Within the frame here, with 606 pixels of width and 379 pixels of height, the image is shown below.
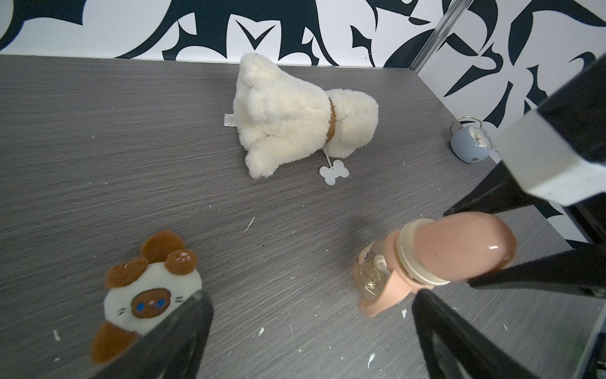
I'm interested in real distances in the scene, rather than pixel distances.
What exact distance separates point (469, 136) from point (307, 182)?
1.419ft

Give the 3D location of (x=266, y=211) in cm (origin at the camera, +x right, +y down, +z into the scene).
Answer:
(-6.0, 4.0, 30.2)

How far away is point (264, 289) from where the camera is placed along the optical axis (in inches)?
9.91

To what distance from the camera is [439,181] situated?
0.463 m

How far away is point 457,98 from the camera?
71.3cm

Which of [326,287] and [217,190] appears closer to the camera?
[326,287]

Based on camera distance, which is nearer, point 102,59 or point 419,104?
point 102,59

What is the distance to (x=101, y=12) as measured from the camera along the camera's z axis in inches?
13.05

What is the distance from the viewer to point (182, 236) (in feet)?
0.831

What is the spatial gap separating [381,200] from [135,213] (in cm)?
36.0

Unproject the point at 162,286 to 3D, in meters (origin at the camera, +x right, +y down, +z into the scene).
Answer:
(-0.133, 0.089, 0.192)

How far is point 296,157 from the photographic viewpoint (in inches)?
12.97

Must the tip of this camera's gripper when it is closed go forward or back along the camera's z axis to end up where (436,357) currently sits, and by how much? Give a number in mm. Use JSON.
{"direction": "back", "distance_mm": 19}

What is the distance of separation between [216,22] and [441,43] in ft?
2.349

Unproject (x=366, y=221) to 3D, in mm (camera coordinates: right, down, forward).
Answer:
(94, 61, 347)

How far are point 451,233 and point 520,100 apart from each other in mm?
675

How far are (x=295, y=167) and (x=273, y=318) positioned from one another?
20.6 cm

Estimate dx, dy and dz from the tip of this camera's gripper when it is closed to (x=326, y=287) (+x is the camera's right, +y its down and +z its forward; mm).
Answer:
(23, 78, 180)

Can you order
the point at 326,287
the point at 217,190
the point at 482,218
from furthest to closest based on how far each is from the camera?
1. the point at 217,190
2. the point at 326,287
3. the point at 482,218

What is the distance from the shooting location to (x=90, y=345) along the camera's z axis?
18.6 centimetres

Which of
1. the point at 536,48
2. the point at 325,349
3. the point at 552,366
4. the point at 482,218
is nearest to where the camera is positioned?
the point at 482,218

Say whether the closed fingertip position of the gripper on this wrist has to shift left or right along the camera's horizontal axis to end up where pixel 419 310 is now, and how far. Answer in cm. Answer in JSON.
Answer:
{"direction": "right", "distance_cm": 4.5}

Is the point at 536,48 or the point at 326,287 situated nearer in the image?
the point at 326,287

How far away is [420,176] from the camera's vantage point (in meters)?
0.451

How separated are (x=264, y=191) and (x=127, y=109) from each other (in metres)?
0.238

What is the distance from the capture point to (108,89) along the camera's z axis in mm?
327

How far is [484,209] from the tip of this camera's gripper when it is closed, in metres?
0.176
